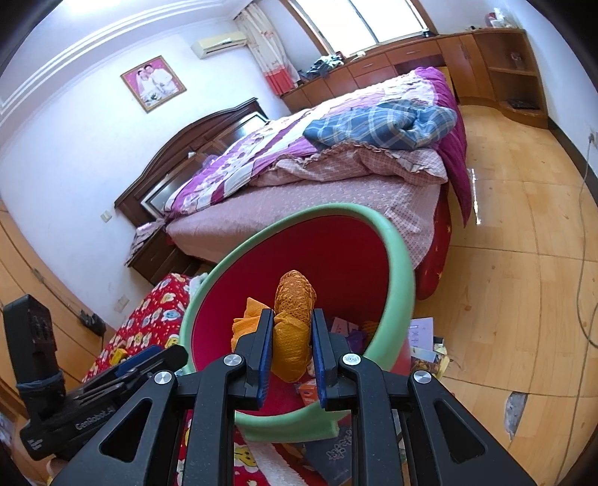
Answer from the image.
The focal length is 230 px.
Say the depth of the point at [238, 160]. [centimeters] 172.0 centimeters
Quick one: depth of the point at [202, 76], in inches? 78.1 inches
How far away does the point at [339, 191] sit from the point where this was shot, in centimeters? 53.2 centimeters
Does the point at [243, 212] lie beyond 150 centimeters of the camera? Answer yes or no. no
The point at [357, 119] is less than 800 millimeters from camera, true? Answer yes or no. yes
